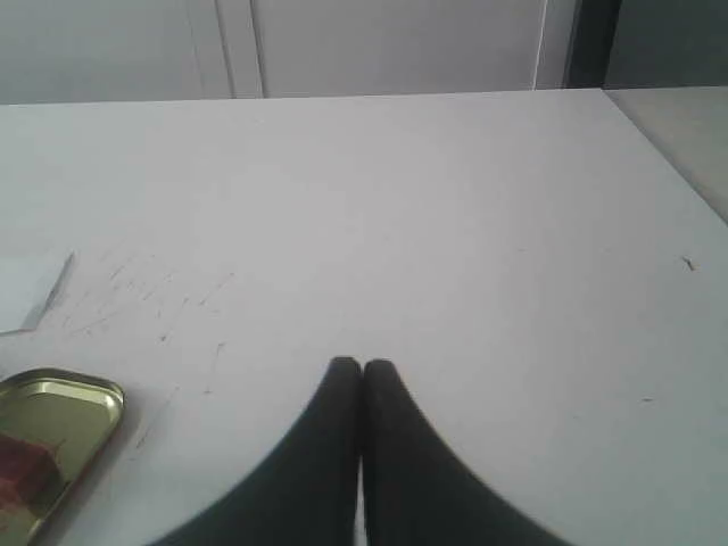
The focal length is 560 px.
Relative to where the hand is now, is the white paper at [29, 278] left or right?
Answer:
Left
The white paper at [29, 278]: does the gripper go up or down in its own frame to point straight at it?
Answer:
Down
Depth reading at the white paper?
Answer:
43.3 cm
